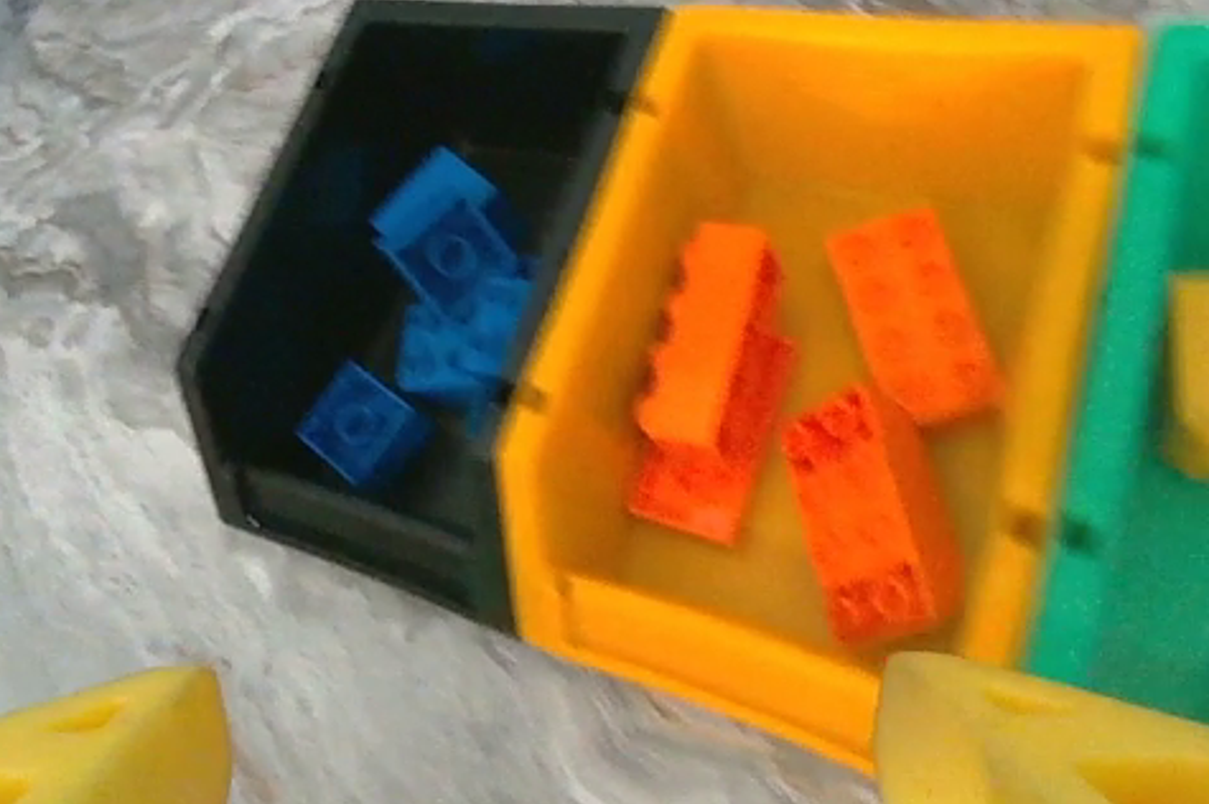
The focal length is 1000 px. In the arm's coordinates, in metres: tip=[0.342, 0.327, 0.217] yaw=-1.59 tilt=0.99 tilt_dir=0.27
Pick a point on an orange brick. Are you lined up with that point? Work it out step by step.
Orange brick: pixel (925, 344)
Going straight down, the gripper lands at: (860, 801)
Offset right in the image ~ 0.039 m
Offset up in the image ~ 0.112 m
Image right, in the arm's axes = (cos(yaw), sin(yaw)) = (cos(-1.59), sin(-1.59)) = (-0.019, -1.000)
Image up, in the arm's axes = (-sin(yaw), cos(yaw)) = (1.000, -0.019)
Move = offset right * image right + offset up * image up = 0.039 * (-0.019, -1.000) + 0.112 * (1.000, -0.019) = (0.111, -0.041) m
Target = tip + move = (0.342, 0.327) + (0.111, -0.041) = (0.453, 0.286) m
Length of the move = sqrt(0.111**2 + (-0.041)**2) = 0.118 m
Lined up (within 0.02 m)? 0.118 >= 0.02, so no
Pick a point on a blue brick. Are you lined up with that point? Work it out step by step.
Blue brick: pixel (365, 431)
Going straight down, the gripper lands at: (860, 801)
Offset right in the image ~ -0.141 m
Offset up in the image ~ 0.118 m
Image right, in the arm's axes = (cos(yaw), sin(yaw)) = (cos(-1.59), sin(-1.59)) = (-0.019, -1.000)
Image up, in the arm's axes = (-sin(yaw), cos(yaw)) = (1.000, -0.019)
Move = offset right * image right + offset up * image up = -0.141 * (-0.019, -1.000) + 0.118 * (1.000, -0.019) = (0.121, 0.139) m
Target = tip + move = (0.342, 0.327) + (0.121, 0.139) = (0.463, 0.466) m
Length of the move = sqrt(0.121**2 + 0.139**2) = 0.184 m
Lined up (within 0.02 m)? 0.184 >= 0.02, so no
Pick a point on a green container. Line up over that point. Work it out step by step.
Green container: pixel (1179, 573)
Going straight down, the gripper lands at: (860, 801)
Offset right in the image ~ 0.086 m
Offset up in the image ~ 0.048 m
Image right, in the arm's axes = (cos(yaw), sin(yaw)) = (cos(-1.59), sin(-1.59)) = (-0.019, -1.000)
Image up, in the arm's axes = (-sin(yaw), cos(yaw)) = (1.000, -0.019)
Move = offset right * image right + offset up * image up = 0.086 * (-0.019, -1.000) + 0.048 * (1.000, -0.019) = (0.046, -0.087) m
Target = tip + move = (0.342, 0.327) + (0.046, -0.087) = (0.388, 0.240) m
Length of the move = sqrt(0.046**2 + (-0.087)**2) = 0.098 m
Lined up before the move (within 0.02 m)? 0.098 >= 0.02, so no
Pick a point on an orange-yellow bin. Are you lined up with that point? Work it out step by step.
Orange-yellow bin: pixel (800, 125)
Going straight down, the gripper lands at: (860, 801)
Offset right in the image ~ 0.019 m (as if seen from straight overhead; perspective puts the point's pixel left of the landing spot)
Offset up in the image ~ 0.180 m
Image right, in the arm's axes = (cos(yaw), sin(yaw)) = (cos(-1.59), sin(-1.59)) = (-0.019, -1.000)
Image up, in the arm's axes = (-sin(yaw), cos(yaw)) = (1.000, -0.019)
Move = offset right * image right + offset up * image up = 0.019 * (-0.019, -1.000) + 0.180 * (1.000, -0.019) = (0.180, -0.022) m
Target = tip + move = (0.342, 0.327) + (0.180, -0.022) = (0.522, 0.305) m
Length of the move = sqrt(0.180**2 + (-0.022)**2) = 0.181 m
Lined up (within 0.02 m)? 0.181 >= 0.02, so no
